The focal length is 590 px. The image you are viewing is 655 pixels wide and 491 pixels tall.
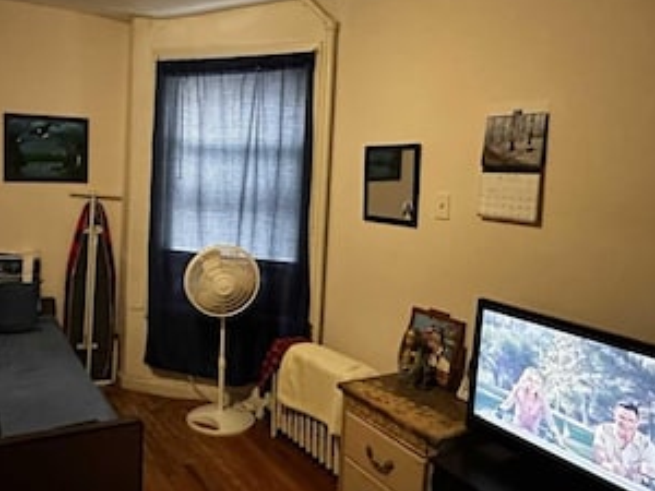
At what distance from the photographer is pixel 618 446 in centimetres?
180

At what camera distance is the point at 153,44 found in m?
3.56

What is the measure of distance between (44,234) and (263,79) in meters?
1.74

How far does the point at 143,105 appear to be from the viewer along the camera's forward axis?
360 cm

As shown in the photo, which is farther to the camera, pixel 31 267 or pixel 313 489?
pixel 31 267

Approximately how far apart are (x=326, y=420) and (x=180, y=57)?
2.27 metres

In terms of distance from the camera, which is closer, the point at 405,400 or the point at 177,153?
the point at 405,400

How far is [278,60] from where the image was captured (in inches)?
128

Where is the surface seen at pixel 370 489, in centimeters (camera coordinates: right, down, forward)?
(14, 95, 243)

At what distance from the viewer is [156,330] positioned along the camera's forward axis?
3.67 meters

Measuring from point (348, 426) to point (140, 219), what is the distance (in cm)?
195

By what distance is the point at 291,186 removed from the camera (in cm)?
332

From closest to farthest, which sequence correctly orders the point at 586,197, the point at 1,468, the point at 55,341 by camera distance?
1. the point at 1,468
2. the point at 586,197
3. the point at 55,341

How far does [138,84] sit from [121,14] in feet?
1.57

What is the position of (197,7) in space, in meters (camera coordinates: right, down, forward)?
(-0.81, -1.45, 3.42)

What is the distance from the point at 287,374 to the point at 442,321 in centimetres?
92

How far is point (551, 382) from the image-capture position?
1975 mm

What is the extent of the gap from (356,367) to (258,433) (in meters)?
0.86

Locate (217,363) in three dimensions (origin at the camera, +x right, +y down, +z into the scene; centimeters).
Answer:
(-70, 71, 358)

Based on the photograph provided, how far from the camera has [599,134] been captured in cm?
202

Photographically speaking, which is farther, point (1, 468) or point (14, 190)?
point (14, 190)

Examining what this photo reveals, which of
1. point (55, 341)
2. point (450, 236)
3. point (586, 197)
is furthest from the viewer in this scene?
point (55, 341)

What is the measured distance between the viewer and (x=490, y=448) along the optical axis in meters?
2.16
